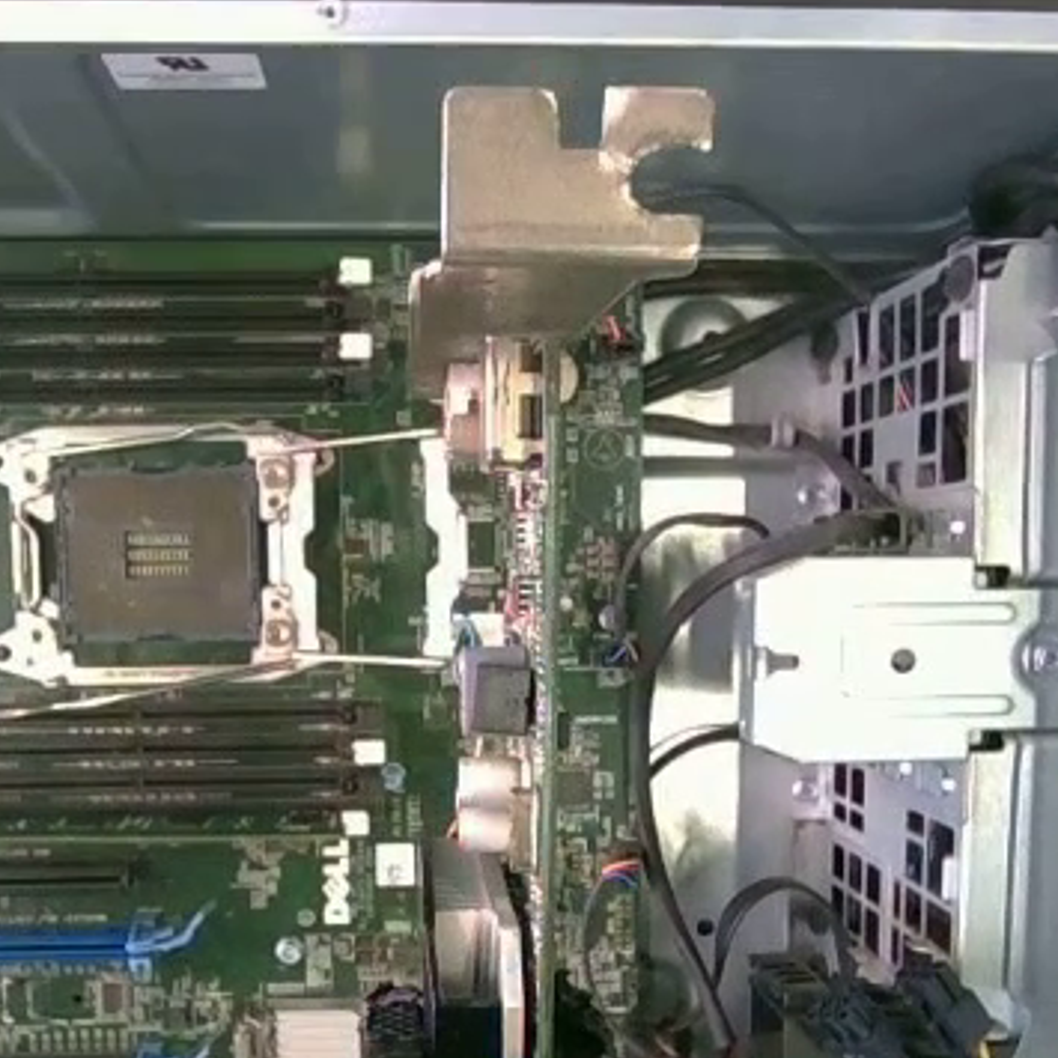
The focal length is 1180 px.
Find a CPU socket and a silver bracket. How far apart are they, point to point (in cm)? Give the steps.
CPU socket: pixel (159, 567), depth ≈ 34.3 cm
Silver bracket: pixel (549, 239), depth ≈ 11.4 cm
Offset in the image plane ≈ 9.2 cm
Depth offset = 34.3 − 11.4 = 22.9 cm
Distance = √(offset in the image plane² + depth offset²) = √(9.2² + 22.9²) = 24.7 cm
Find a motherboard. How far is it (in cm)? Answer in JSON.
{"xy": [108, 627], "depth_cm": 34.5}
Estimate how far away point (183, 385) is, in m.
0.339
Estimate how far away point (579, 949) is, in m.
0.362
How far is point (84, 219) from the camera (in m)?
0.322
